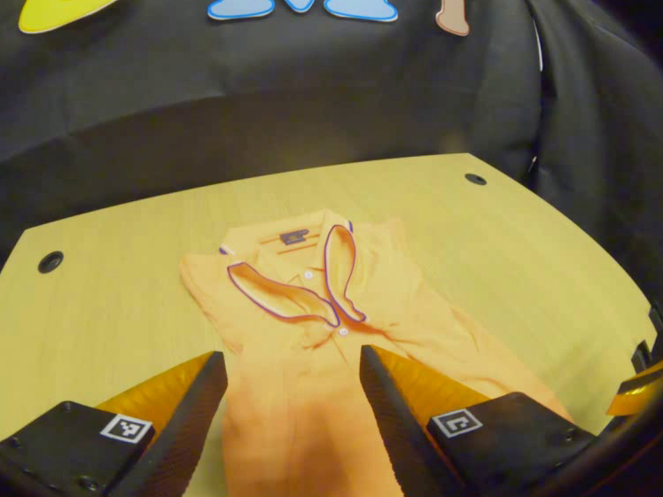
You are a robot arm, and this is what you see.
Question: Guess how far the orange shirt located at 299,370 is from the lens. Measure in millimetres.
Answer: Estimated at 246 mm.

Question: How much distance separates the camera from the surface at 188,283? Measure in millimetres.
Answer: Looks like 313 mm.

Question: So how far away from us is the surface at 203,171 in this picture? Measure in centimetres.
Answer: I'd estimate 50.0 cm.

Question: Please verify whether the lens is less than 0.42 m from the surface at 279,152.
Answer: no

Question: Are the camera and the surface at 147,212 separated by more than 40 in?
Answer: no

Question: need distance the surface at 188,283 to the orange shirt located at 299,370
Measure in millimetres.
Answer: Roughly 181 mm in a straight line.

